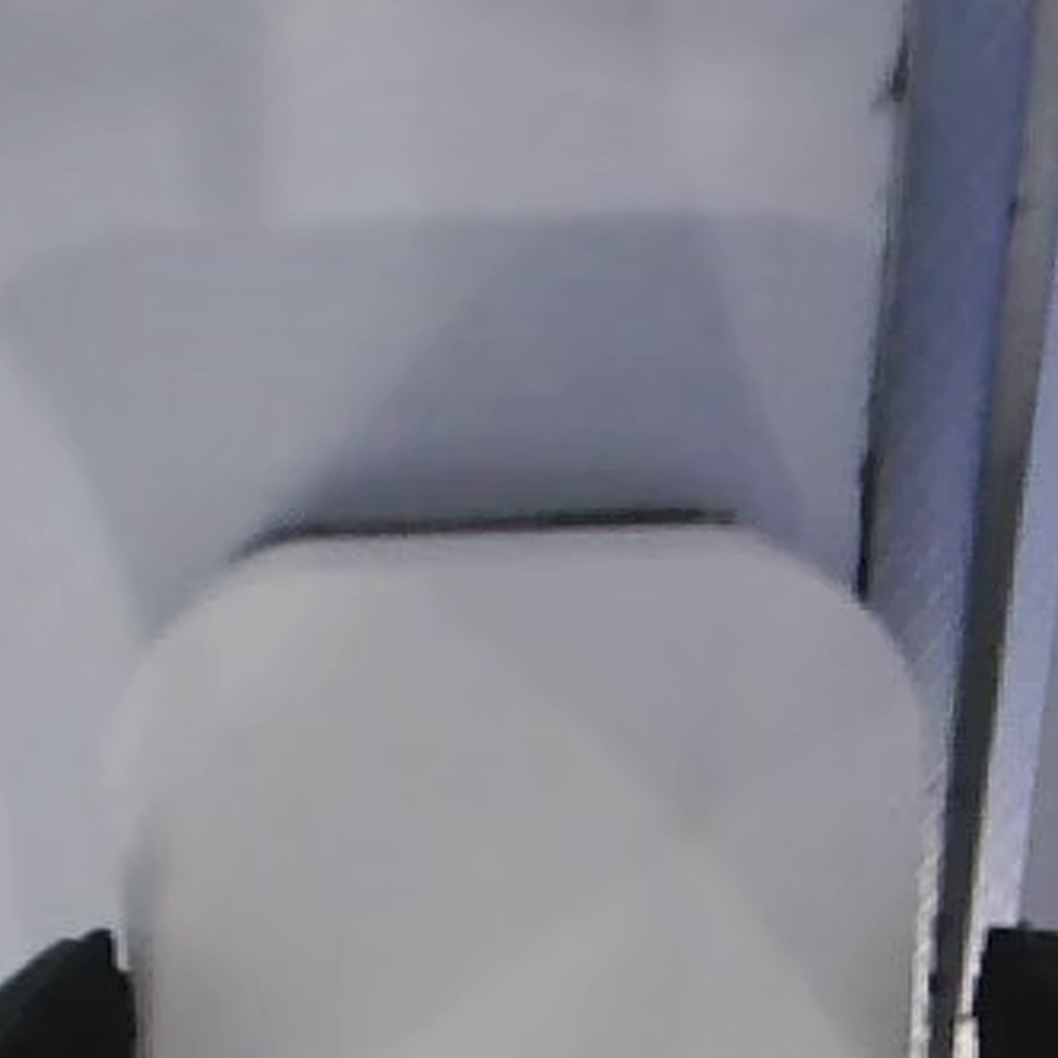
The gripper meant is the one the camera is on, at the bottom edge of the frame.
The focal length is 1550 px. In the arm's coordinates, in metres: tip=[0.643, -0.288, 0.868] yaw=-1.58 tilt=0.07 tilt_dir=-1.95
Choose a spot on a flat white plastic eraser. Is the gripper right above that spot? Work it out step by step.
Flat white plastic eraser: pixel (529, 1021)
Spot straight below the gripper: (546, 990)
Error right in the picture ≈ -0.001 m
Error up in the picture ≈ -0.003 m
Picture right, in the arm's axes = (cos(yaw), sin(yaw)) = (cos(-1.58), sin(-1.58)) = (-0.009, -1.000)
Picture up, in the arm's axes = (-sin(yaw), cos(yaw)) = (1.000, -0.009)
Move = error right × picture right + error up × picture up = -0.001 × (-0.009, -1.000) + (-0.003) × (1.000, -0.009) = (-0.003, 0.001) m
New position = tip + move = (0.643, -0.288) + (-0.003, 0.001) = (0.640, -0.287) m
Distance to move = √((-0.003)² + 0.001²) = 0.003 m
Lined up (within 0.02 m)? 0.003 < 0.02, so yes
